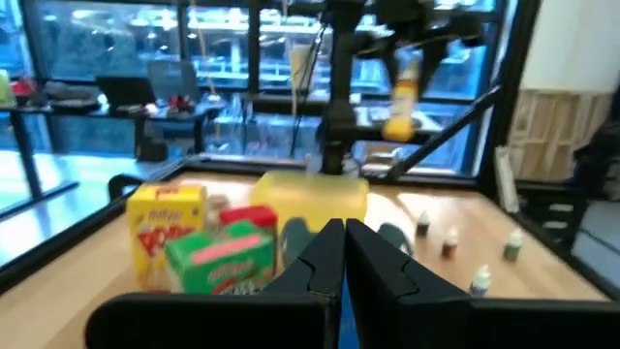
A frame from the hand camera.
[request] which way to nudge the arm for the yellow box at (165,205), left or right
[reply] Left.
[request] which way to nudge the arm for the green box at (216,266), left or right
[reply] Left.
[request] what's the forward distance to the green box at (216,266) from the fingertips along the gripper's axis
[reply] 9.4 centimetres.
[request] Tell me how much farther the gripper must advance to line up with the yellow box at (165,205).
[reply] 19.0 centimetres.
[request] Estimate the vertical offset, in the tool frame, from the end-effector axis to the green box at (216,266).
[reply] 8.2 centimetres down.
